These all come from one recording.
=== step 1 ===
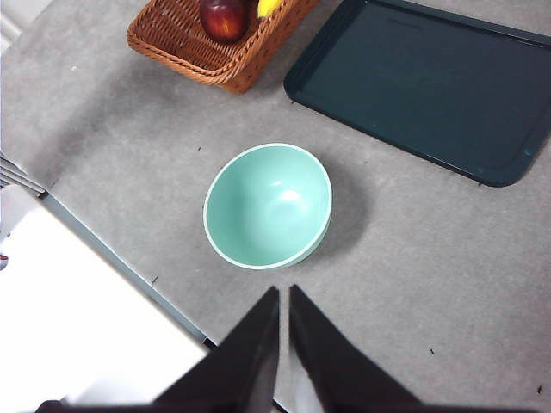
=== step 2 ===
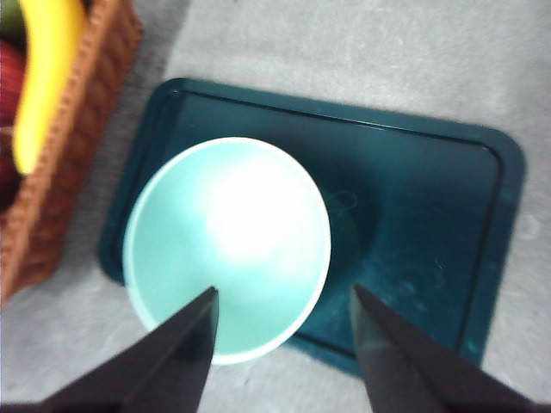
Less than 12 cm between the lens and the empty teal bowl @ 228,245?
Nope.
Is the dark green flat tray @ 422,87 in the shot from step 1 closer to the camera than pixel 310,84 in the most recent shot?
Nope.
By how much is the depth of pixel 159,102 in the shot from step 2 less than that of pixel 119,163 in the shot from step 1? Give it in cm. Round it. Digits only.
19
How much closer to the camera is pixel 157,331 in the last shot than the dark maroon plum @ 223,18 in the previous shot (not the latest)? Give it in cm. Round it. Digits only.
38
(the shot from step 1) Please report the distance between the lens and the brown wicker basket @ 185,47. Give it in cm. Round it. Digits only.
52
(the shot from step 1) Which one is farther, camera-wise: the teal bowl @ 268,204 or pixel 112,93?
pixel 112,93
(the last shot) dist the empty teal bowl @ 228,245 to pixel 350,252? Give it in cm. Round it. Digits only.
8
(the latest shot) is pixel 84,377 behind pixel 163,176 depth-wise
Nope.
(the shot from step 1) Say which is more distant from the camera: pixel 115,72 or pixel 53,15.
pixel 53,15
